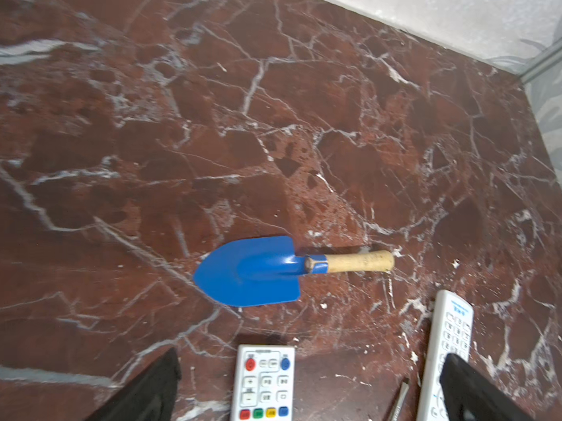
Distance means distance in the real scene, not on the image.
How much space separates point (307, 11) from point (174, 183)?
1.027 feet

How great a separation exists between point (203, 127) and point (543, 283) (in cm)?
57.9

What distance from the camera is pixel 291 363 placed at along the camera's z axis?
232 millimetres

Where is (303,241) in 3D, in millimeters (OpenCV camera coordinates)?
(26, 31, 287)

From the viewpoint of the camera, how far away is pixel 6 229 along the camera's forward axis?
214 mm

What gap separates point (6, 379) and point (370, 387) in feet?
0.944

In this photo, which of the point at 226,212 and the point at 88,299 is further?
the point at 226,212

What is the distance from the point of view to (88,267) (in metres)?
0.222

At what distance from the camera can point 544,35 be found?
1.830ft

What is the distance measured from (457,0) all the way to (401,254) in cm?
47.7

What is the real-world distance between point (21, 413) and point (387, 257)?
0.314m

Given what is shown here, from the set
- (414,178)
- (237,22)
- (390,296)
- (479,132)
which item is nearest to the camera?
(390,296)

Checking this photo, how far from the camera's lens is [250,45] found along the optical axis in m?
0.341

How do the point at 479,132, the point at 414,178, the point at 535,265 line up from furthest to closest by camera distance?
the point at 479,132
the point at 535,265
the point at 414,178

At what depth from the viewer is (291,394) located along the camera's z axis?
0.223 meters

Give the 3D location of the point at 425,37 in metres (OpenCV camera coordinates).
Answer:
(0.305, -0.338, 0.539)

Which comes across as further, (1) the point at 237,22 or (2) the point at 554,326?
(2) the point at 554,326

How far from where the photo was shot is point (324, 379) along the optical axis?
0.829ft

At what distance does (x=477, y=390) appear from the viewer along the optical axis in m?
0.068

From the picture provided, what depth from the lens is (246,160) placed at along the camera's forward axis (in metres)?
0.294

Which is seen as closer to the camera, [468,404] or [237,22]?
[468,404]

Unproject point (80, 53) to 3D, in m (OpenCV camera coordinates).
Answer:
(-0.182, -0.134, 0.270)

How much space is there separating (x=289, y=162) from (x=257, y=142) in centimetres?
4.0
